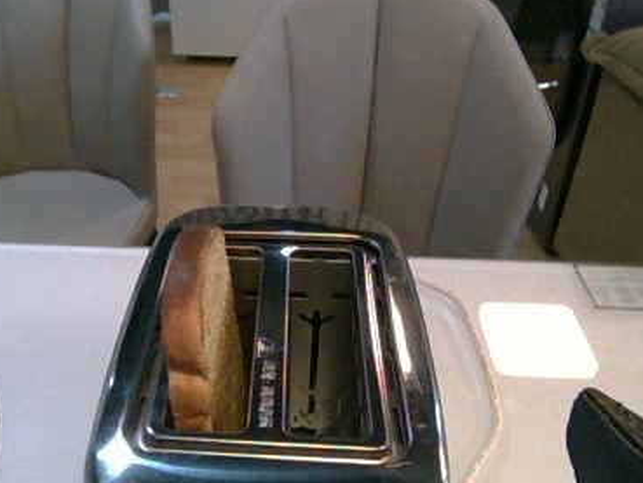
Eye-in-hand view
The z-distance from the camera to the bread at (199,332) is 12.0 inches.
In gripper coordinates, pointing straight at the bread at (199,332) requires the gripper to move down.
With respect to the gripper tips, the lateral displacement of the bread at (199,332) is 0.8 inches to the left.
